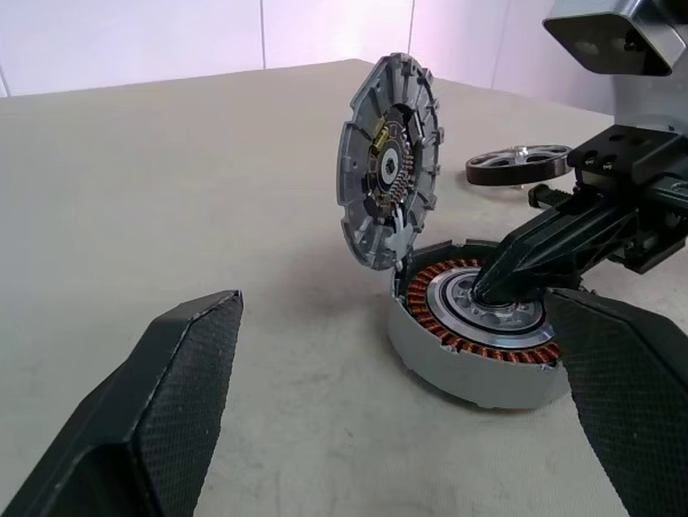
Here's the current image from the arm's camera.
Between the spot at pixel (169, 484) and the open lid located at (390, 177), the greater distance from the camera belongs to the open lid located at (390, 177).
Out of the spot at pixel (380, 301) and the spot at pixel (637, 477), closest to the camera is the spot at pixel (637, 477).
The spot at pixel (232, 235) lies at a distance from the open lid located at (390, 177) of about 0.123 meters.
